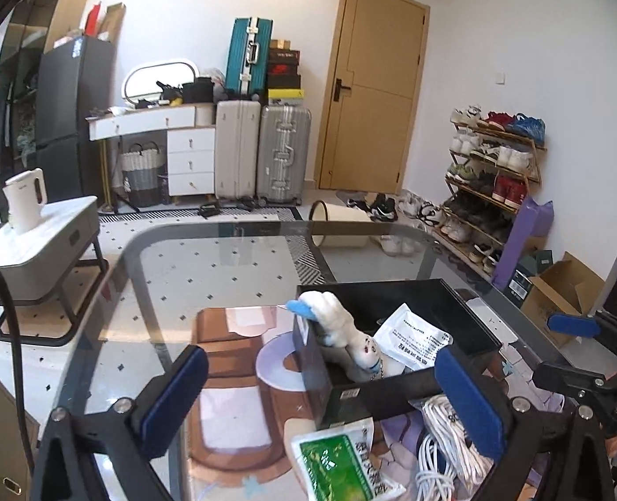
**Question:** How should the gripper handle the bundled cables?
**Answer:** Grip the whole bundle around its middle and lift slowly so that no loose loops snag.

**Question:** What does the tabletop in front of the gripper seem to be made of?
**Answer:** It seems to be made of clear glass.

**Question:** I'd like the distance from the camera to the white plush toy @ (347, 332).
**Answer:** 8.2 in.

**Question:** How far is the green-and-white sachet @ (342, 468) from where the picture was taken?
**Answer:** 6.0 in.

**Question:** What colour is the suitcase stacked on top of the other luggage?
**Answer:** It is teal.

